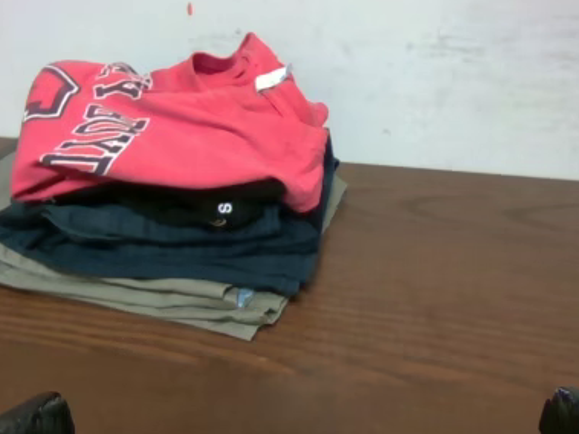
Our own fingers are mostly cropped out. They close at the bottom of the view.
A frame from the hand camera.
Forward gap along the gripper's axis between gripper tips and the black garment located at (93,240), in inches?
9.6 inches.

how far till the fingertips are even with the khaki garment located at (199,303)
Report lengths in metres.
0.222 metres.

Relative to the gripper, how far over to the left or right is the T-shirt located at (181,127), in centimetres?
Left 9.3 centimetres.

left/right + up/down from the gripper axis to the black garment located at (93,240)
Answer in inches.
Left 6.0 inches, then down 3.2 inches.

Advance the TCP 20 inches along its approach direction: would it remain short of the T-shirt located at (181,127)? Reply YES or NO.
NO.

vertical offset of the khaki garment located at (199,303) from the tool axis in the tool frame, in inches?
Down 4.7 inches.

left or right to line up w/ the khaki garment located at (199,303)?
Left.

